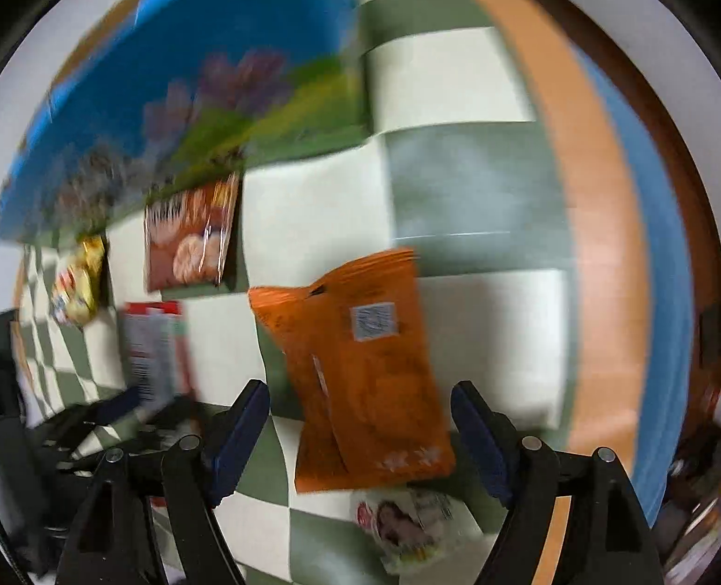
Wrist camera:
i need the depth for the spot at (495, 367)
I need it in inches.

4.6 inches

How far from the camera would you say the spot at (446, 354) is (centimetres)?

12.4 centimetres

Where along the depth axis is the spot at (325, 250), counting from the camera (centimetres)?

13.8 centimetres

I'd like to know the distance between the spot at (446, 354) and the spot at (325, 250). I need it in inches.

3.0 inches

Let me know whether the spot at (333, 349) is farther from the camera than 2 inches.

yes

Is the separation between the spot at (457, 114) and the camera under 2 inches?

no

